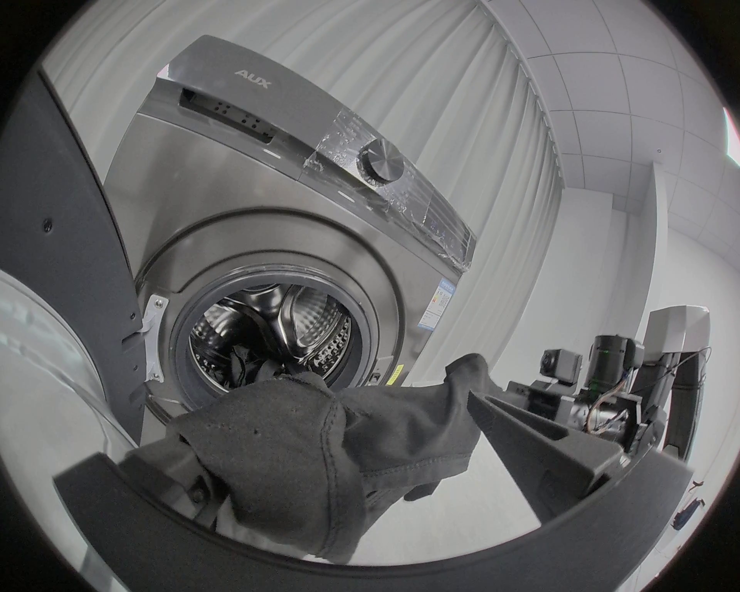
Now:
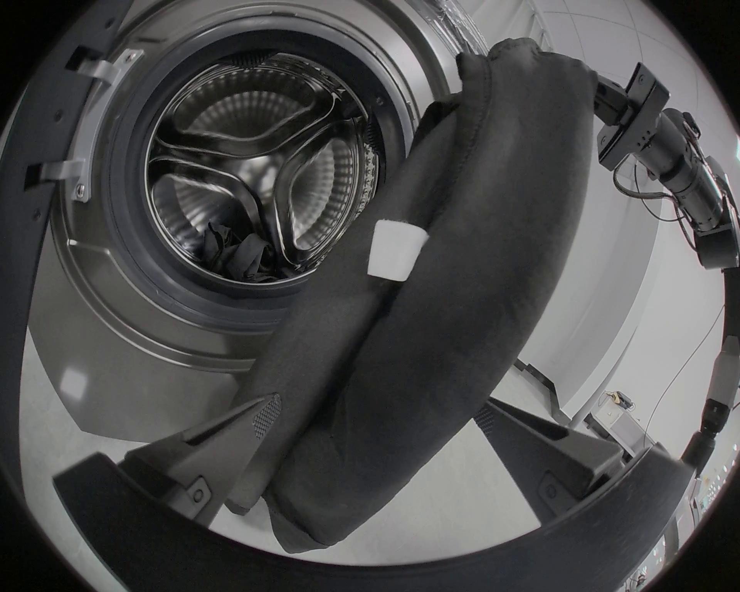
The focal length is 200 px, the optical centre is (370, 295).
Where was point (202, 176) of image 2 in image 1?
[222, 299]
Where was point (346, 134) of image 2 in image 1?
hidden
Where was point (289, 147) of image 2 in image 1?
hidden
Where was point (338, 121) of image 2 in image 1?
hidden
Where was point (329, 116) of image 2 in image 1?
hidden
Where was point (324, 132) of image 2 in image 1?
hidden
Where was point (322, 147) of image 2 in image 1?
hidden
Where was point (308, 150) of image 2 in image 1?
hidden
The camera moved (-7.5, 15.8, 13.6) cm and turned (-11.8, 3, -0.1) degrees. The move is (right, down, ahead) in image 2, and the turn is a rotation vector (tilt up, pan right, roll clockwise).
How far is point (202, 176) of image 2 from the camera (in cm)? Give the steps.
Match in image 1: (222, 299)
Lens distortion: too large to triangulate
Depth by eye ~ 28.9 cm
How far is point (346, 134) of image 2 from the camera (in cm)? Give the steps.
Match in image 1: hidden, so can't triangulate
Depth by eye ~ 40.5 cm
